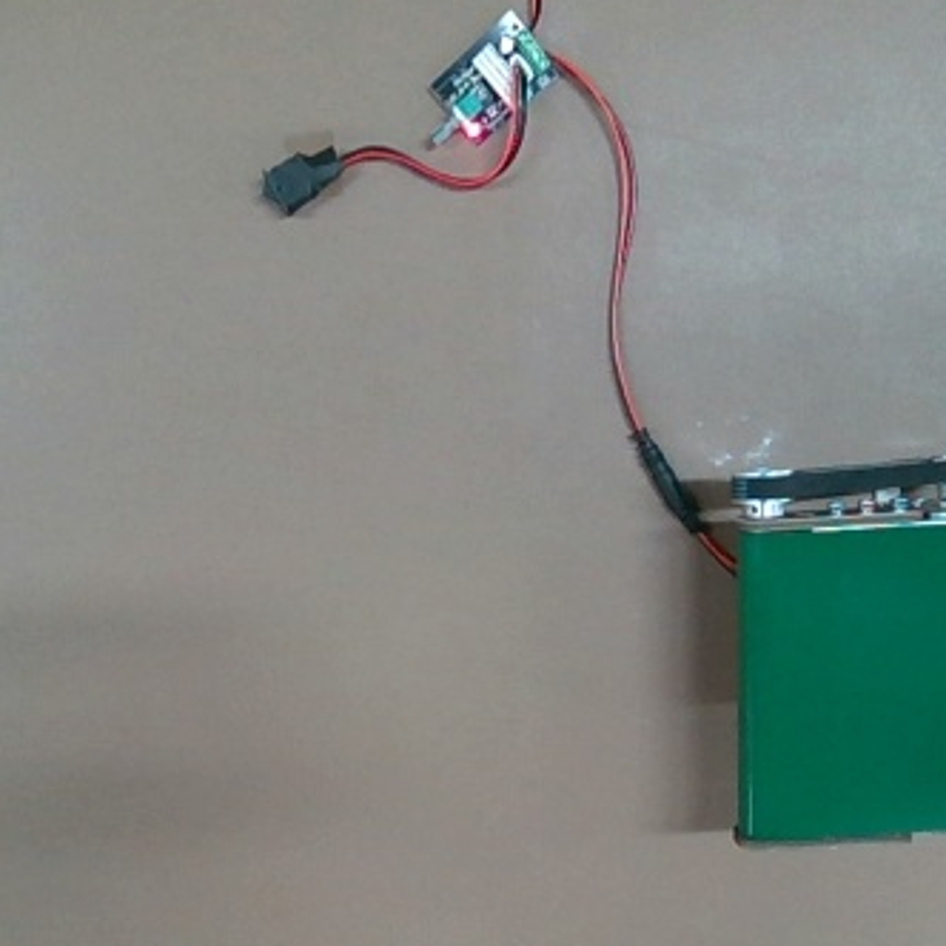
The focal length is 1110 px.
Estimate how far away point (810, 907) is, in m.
0.61
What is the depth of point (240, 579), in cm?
57.4
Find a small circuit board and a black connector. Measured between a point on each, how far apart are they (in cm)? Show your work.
Small circuit board: pixel (474, 89), depth ≈ 51.5 cm
Black connector: pixel (297, 180), depth ≈ 52.1 cm
Difference in the image plane ≈ 9.3 cm
Depth difference = 52.1 - 51.5 = 0.6 cm
Total distance = √(difference in the image plane² + depth difference²) = √(9.3² + 0.6²) = 9.3 cm
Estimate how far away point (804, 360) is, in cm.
54.6
